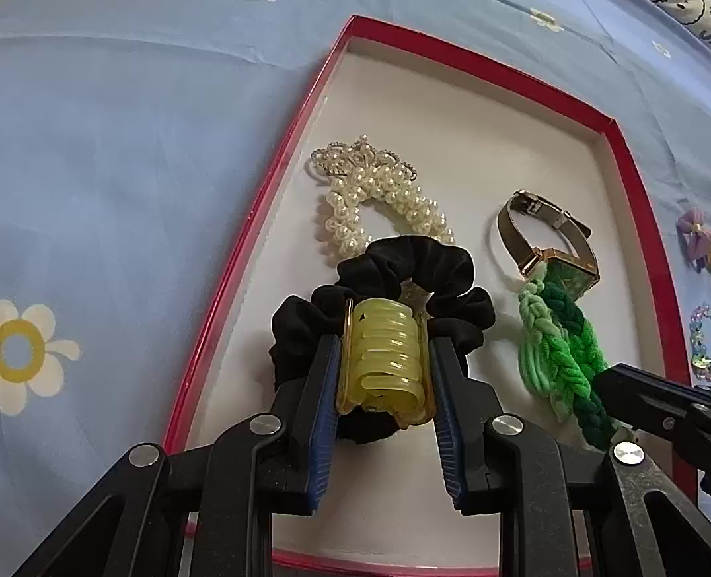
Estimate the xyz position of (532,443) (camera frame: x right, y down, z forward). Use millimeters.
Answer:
(34, 32, 72)

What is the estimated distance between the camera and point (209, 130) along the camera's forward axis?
0.606 feet

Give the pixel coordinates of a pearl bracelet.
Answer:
(366, 201)

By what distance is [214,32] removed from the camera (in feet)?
0.725

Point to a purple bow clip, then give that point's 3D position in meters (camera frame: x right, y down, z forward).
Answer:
[693,229], at (0.262, -0.038, 0.234)

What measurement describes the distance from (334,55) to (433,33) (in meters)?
0.127

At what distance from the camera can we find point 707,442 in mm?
87

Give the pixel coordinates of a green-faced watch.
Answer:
(549,239)

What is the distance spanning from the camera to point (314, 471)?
0.240 ft

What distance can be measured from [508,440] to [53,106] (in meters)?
0.261

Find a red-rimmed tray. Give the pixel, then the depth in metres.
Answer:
(622, 154), 0.233 metres

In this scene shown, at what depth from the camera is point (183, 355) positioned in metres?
0.137

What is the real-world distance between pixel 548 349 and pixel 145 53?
27.5cm

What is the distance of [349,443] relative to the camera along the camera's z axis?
137 mm

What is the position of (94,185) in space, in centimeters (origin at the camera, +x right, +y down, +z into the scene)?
(-12.2, -4.4, 15.7)

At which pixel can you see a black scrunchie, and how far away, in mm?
[403,266], 145 mm

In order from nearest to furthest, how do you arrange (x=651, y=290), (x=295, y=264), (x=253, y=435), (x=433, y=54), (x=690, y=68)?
(x=253, y=435), (x=295, y=264), (x=651, y=290), (x=433, y=54), (x=690, y=68)

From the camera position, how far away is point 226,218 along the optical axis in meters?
0.166

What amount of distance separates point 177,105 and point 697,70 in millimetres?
878

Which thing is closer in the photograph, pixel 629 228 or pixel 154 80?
pixel 154 80

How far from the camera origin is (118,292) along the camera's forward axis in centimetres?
14.0

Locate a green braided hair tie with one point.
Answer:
(562, 358)
